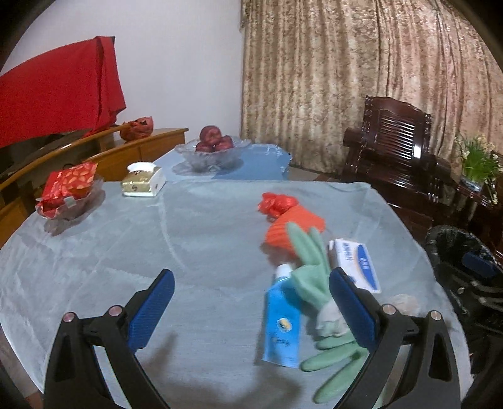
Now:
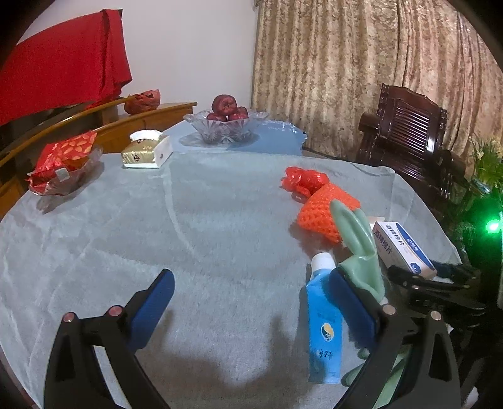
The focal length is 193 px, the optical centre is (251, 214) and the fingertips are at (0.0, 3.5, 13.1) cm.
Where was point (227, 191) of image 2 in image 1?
[211, 216]
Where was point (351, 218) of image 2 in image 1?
[302, 236]
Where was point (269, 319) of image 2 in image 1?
[239, 316]
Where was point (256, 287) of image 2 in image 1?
[230, 292]
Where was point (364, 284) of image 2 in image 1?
[311, 287]
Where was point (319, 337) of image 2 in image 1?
[275, 328]
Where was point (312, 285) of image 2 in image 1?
[273, 289]
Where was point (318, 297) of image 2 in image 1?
[277, 298]
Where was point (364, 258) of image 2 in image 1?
[312, 267]
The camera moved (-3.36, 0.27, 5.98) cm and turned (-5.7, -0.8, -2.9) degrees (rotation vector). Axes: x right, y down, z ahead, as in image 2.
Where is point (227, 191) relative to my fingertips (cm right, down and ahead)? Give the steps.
In image 1: (211, 216)
Lens distortion: small
Without the rotation = (211, 216) rotated by (5.7, 0.8, 2.9) degrees = (214, 195)
Shift in x = 214 - 227 = -13 px
Pixels from centre = 214 - 251 = -37 px
Depth = (focal length · move right - pixels from centre · move ahead) / shift = (193 · (-3.36) - (-37) · 5.98) / (-13) = (-648.48 - (-221.26)) / (-13) = -427.22 / (-13) = 32.9 cm
Right of the camera = (x - centre x) · depth / focal length = (227 - 251) · 32.9 / 193 = -4.1 cm
Down from the camera = (y - centre y) · depth / focal length = (191 - 214) · 32.9 / 193 = -3.9 cm
From the fingertips = (right, down, depth) - fingertips = (-4.1, -3.9, 32.9) - (0.0, 3.5, 13.1) = (-4.1, -7.4, 19.8) cm
Is that point where the fingertips would close? no
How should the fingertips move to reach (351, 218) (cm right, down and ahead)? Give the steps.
In image 1: (302, 236)
Lens distortion: too large to triangulate
Depth ≈ 17.4 cm
Right of the camera ≈ 10.0 cm
Down from the camera ≈ 0.5 cm
From the fingertips = (right, down, depth) - fingertips = (10.0, 0.5, 17.4) - (0.0, 3.5, 13.1) = (10.0, -3.0, 4.3) cm
Is that point where the fingertips would close? no
